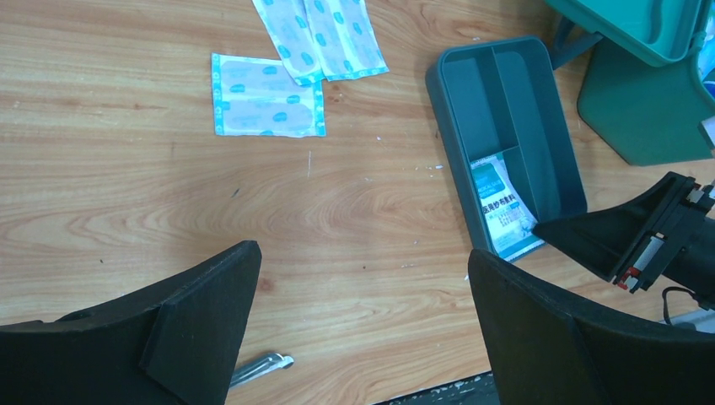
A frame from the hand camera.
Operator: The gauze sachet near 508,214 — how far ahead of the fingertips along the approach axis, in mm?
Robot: About 150 millimetres, forward only.
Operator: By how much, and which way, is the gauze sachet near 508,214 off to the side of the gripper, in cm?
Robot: It comes to 14.4 centimetres right.
